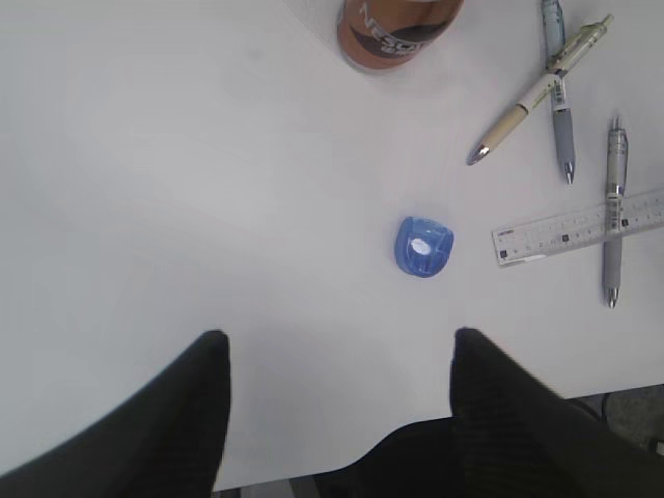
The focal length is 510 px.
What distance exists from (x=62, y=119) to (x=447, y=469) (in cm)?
36.2

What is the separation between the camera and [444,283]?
1.237 feet

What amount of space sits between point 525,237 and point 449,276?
6.8 centimetres

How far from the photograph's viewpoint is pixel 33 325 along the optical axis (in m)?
0.32

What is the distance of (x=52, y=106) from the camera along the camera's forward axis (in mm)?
315

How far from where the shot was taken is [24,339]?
1.030 ft

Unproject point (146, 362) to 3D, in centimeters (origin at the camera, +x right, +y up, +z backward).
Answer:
(-11.9, -8.4, -33.0)

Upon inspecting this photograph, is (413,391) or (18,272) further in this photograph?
(413,391)

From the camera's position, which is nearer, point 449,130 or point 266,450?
point 266,450

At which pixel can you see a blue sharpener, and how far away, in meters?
(424, 248), 0.351 meters

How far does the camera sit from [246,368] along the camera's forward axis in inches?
13.57

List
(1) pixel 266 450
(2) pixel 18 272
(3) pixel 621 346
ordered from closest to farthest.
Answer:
(2) pixel 18 272, (1) pixel 266 450, (3) pixel 621 346

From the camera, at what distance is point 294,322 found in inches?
13.85

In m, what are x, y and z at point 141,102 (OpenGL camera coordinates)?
(-0.121, 0.082, -0.326)

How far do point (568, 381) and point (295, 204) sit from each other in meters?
0.26

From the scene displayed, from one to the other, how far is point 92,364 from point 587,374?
362 mm

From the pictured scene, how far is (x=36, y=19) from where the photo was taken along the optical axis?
12.27 inches

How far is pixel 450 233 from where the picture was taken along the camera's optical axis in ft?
1.18
